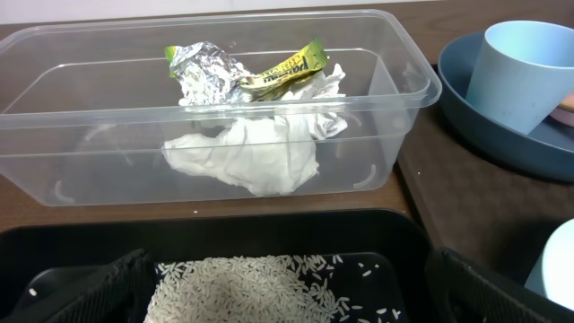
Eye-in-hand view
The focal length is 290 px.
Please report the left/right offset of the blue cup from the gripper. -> Right 17 centimeters
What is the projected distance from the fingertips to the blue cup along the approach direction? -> Roughly 14 centimeters
